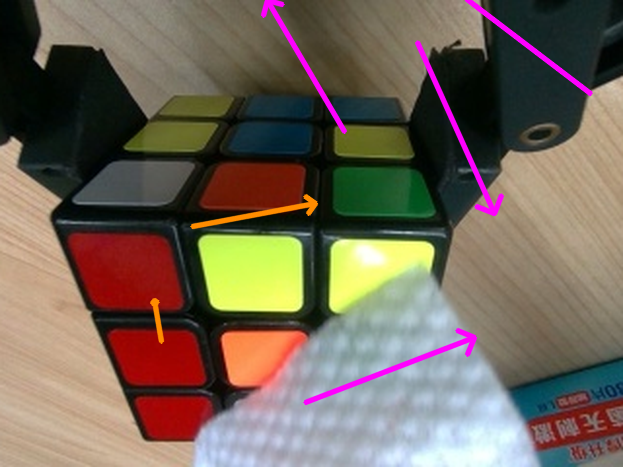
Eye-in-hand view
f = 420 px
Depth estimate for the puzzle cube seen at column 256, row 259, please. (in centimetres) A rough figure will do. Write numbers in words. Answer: Six centimetres
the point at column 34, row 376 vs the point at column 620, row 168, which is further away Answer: The point at column 34, row 376
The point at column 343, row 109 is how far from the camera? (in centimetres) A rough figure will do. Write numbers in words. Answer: Nine centimetres
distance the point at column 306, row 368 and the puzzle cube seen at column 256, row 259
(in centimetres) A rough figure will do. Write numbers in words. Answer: Two centimetres
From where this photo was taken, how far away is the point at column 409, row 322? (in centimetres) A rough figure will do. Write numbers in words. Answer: Six centimetres
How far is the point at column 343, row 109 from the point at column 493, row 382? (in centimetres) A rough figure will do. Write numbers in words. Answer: Six centimetres
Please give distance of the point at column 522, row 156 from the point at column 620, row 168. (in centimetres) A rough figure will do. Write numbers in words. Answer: Three centimetres
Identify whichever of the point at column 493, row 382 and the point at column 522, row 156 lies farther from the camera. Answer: The point at column 522, row 156
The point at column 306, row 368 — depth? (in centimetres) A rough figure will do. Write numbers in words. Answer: Six centimetres
